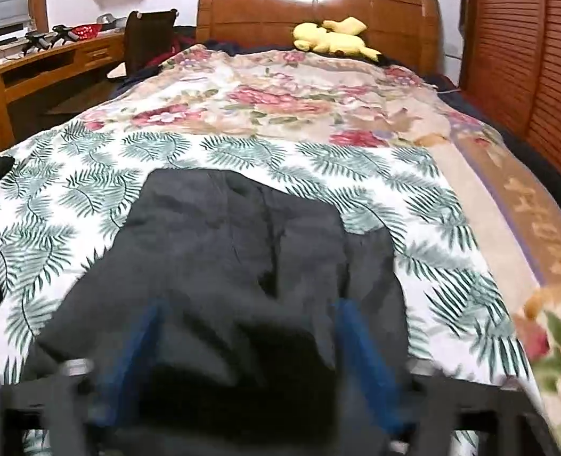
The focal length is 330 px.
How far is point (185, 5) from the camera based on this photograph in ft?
5.308

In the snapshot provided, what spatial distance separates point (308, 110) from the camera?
864 mm

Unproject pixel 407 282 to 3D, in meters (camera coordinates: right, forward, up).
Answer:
(0.139, 0.336, -0.060)

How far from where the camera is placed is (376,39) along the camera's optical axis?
1466 mm

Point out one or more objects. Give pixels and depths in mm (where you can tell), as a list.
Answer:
- wooden headboard (317,6): 1452 mm
- garment (236,289)

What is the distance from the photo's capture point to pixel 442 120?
0.700 m

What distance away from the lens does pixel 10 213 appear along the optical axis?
0.403 m

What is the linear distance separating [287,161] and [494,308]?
42.6 centimetres

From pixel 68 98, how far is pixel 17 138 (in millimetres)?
377

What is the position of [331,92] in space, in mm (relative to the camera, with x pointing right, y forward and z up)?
(183, 1055, 464)

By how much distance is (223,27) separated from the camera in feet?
5.172

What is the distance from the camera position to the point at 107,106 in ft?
3.000

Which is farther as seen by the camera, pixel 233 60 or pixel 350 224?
pixel 233 60

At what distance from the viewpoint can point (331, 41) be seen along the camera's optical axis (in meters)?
1.393

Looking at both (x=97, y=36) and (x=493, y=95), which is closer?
(x=493, y=95)

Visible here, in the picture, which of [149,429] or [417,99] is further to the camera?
[417,99]

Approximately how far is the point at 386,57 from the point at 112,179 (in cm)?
139.6

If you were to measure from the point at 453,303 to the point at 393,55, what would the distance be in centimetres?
158.7
